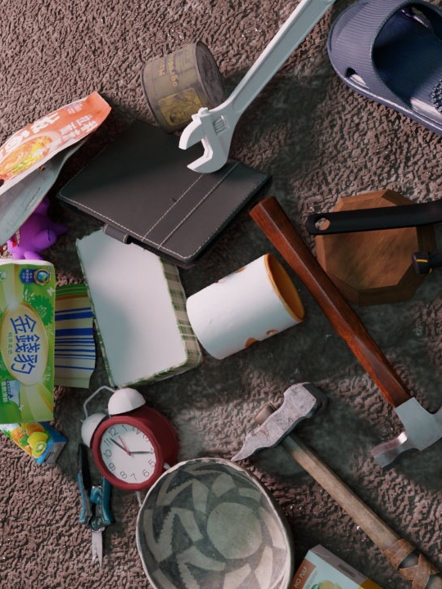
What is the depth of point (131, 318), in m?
0.891
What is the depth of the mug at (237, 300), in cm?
83.0
